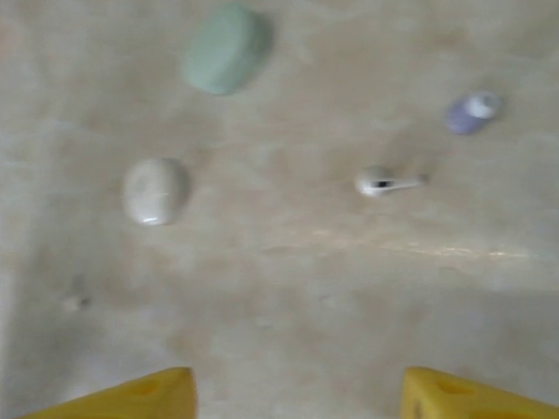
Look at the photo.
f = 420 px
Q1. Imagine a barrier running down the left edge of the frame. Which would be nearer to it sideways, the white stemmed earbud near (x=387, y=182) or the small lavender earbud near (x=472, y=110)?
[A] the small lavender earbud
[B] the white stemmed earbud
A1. [B]

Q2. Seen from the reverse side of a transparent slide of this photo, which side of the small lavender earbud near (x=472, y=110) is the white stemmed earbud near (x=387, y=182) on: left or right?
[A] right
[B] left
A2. [A]

